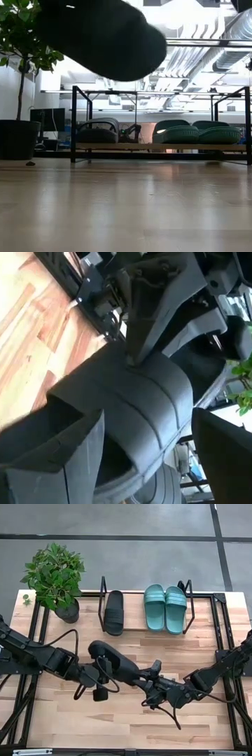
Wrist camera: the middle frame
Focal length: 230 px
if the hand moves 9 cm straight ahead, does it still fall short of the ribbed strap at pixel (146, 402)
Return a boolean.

False

